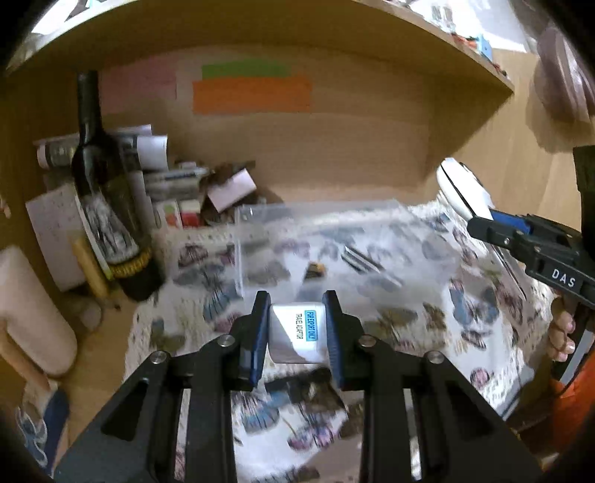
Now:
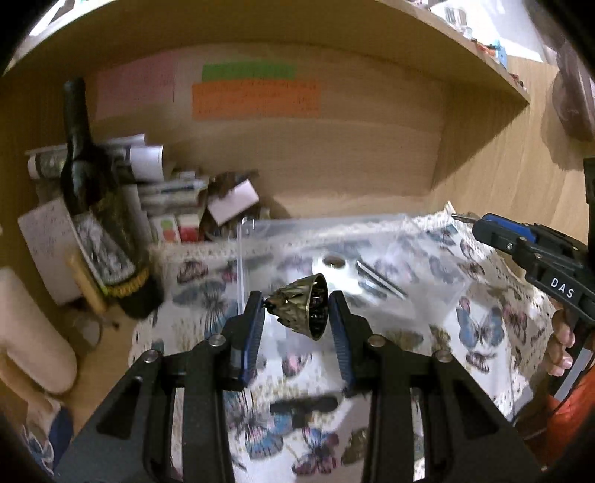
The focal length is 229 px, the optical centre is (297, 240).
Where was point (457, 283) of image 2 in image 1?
[450, 265]
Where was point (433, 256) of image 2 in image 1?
[425, 241]
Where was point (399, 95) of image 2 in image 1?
[389, 90]
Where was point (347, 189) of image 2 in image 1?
[340, 180]
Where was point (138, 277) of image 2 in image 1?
[141, 257]
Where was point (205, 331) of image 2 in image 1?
[204, 308]
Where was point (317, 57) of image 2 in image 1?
[309, 56]
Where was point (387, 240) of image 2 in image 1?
[380, 226]
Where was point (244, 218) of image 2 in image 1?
[242, 205]
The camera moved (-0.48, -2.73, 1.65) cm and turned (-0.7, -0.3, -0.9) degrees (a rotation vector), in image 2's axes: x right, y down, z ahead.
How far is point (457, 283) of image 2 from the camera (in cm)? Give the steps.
Match in image 1: (450, 265)
Lens distortion: too large to triangulate
Estimated depth: about 30.9 cm
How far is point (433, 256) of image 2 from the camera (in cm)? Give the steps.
Match in image 1: (425, 241)
Lens distortion: too large to triangulate
Estimated depth: about 36.8 cm
